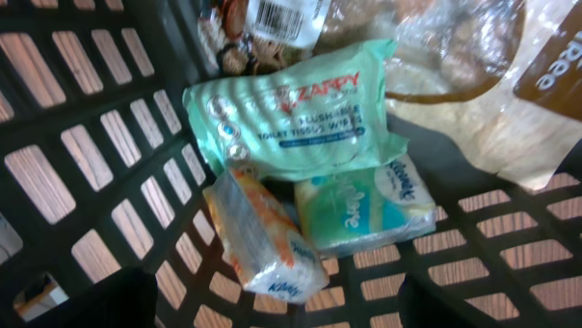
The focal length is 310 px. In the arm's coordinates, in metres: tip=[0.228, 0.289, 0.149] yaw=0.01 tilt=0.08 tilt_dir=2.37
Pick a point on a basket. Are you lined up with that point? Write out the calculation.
Basket: pixel (68, 207)
Spot straight below the gripper: (284, 163)
Offset right in the image ≈ -0.074 m
Offset up in the image ≈ 0.014 m (as if seen from straight overhead; perspective puts the point's pixel below the landing spot)
Image right, in the arm's axes = (cos(yaw), sin(yaw)) = (cos(0.01), sin(0.01)) = (1.000, 0.010)
Image up, in the arm's axes = (-sin(yaw), cos(yaw)) = (-0.010, 1.000)
Move = offset right × image right + offset up × image up = -0.074 × (1.000, 0.010) + 0.014 × (-0.010, 1.000) = (-0.074, 0.013) m
Target = tip + move = (0.228, 0.289) + (-0.074, 0.013) = (0.154, 0.302) m
Length of the move = √((-0.074)² + 0.013²) = 0.075 m
Lined up (within 0.02 m)? 0.075 ≥ 0.02, so no
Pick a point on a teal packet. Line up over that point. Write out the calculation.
Teal packet: pixel (289, 124)
Spot straight below the gripper: (284, 163)
Offset right in the image ≈ 0.003 m
Offset up in the image ≈ 0.026 m
Image right, in the arm's axes = (cos(yaw), sin(yaw)) = (cos(0.01), sin(0.01)) = (1.000, 0.010)
Image up, in the arm's axes = (-sin(yaw), cos(yaw)) = (-0.010, 1.000)
Move = offset right × image right + offset up × image up = 0.003 × (1.000, 0.010) + 0.026 × (-0.010, 1.000) = (0.003, 0.026) m
Target = tip + move = (0.228, 0.289) + (0.003, 0.026) = (0.231, 0.315) m
Length of the move = √(0.003² + 0.026²) = 0.026 m
Lined up before moving (within 0.02 m)? 0.026 ≥ 0.02, so no
